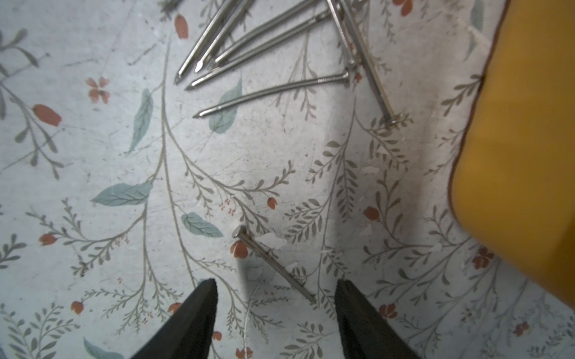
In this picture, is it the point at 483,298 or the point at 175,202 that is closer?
the point at 175,202

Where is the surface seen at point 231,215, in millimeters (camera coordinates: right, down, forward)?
(-27, 21, 114)

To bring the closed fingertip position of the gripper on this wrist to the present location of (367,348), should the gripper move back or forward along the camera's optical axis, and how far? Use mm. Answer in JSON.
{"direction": "back", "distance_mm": 29}

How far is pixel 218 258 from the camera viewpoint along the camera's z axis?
0.121 m

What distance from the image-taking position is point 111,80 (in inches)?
3.52

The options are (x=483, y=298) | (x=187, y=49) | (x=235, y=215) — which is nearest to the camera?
(x=187, y=49)

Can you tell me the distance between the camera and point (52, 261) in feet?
0.364

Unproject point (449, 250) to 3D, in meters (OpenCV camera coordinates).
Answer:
(0.116, 0.048, 0.137)

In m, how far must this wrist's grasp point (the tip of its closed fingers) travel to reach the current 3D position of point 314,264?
0.041

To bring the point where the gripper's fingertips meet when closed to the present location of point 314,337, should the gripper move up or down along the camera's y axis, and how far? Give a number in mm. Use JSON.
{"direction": "down", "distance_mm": 61}

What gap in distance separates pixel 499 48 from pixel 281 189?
123 mm

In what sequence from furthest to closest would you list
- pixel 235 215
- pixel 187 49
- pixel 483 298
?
pixel 483 298 > pixel 235 215 > pixel 187 49

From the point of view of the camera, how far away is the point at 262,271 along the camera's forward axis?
0.127 meters

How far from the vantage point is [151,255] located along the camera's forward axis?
116 mm

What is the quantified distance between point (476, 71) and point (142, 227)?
19.4 cm

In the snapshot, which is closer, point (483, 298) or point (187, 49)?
point (187, 49)

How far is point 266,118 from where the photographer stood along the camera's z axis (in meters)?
0.101

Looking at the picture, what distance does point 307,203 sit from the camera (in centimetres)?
11.6

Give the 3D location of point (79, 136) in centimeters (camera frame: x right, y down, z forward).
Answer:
(-9.4, -1.7, 9.4)

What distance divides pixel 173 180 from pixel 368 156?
105 mm

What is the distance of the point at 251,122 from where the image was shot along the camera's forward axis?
100mm

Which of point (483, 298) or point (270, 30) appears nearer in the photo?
point (270, 30)

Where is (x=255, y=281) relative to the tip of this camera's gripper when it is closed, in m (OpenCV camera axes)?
(-0.016, 0.012, 0.033)

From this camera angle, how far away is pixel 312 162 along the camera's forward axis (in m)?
0.110

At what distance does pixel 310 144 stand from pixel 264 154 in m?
0.025

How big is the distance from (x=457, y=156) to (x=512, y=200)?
42mm

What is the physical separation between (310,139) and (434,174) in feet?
0.259
